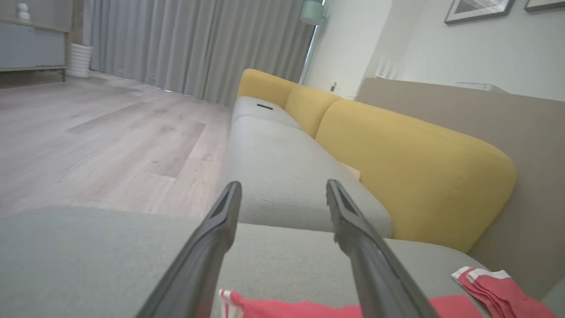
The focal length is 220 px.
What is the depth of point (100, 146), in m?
1.226
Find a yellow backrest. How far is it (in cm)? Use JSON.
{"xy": [438, 176], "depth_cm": 69.8}
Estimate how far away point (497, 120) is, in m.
0.817
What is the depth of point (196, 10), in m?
2.961
